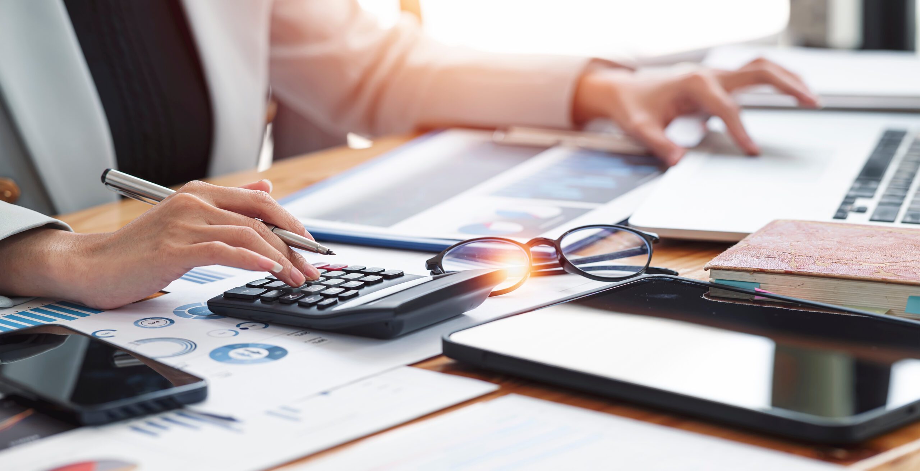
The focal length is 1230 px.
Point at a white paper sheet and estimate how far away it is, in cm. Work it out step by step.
Location: (478, 190)
Endpoints: (285, 199), (658, 174)
Apparent span = √((658 − 285)² + (199 − 174)²) = 374 px
Real span ≈ 25.6 cm
Depth = focal length × real span ÷ apparent span = 1230 × 25.6 ÷ 374 = 84.2 cm
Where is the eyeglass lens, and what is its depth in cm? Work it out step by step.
Location: (606, 251)
Endpoints: (559, 246), (651, 256)
Apparent span = √((651 − 559)² + (256 − 246)²) = 93 px
Real span ≈ 5.0 cm
Depth = focal length × real span ÷ apparent span = 1230 × 5.0 ÷ 93 = 66.1 cm
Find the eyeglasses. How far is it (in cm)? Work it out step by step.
Location: (556, 256)
Endpoints: (425, 263), (674, 270)
Apparent span = √((674 − 425)² + (270 − 263)²) = 249 px
Real span ≈ 13.5 cm
Depth = focal length × real span ÷ apparent span = 1230 × 13.5 ÷ 249 = 66.7 cm
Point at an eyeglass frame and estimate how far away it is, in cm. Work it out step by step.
Location: (559, 256)
Endpoints: (425, 261), (674, 270)
Apparent span = √((674 − 425)² + (270 − 261)²) = 249 px
Real span ≈ 13.4 cm
Depth = focal length × real span ÷ apparent span = 1230 × 13.4 ÷ 249 = 66.2 cm
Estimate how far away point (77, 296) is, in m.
0.63
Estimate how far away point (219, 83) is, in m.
1.10
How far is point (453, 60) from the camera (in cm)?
114.5
